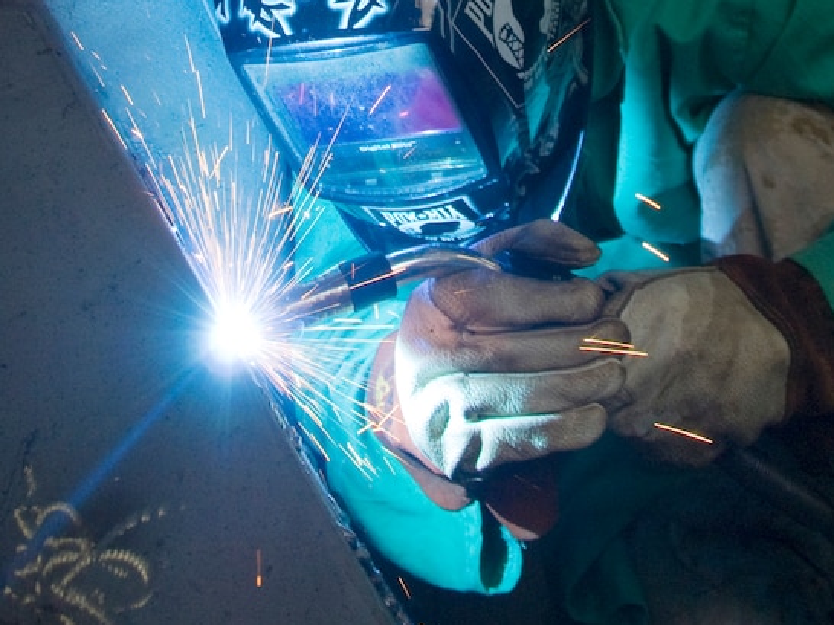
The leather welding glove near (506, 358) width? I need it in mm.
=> Somewhere near 159 mm.
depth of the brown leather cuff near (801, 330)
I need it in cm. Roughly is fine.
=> Close to 86 cm.
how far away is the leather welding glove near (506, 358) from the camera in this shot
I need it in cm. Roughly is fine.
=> It's roughly 84 cm from the lens.
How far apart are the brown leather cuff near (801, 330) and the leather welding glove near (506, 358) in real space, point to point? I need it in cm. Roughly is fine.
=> I get 17 cm.
